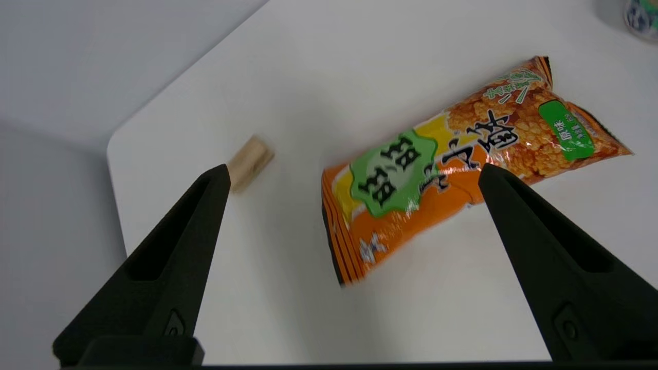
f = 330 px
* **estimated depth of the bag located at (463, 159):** 23.0 cm
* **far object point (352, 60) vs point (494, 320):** Point (352, 60)
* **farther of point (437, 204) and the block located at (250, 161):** The block located at (250, 161)
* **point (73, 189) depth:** 43.6 cm
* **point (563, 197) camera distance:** 24.3 cm
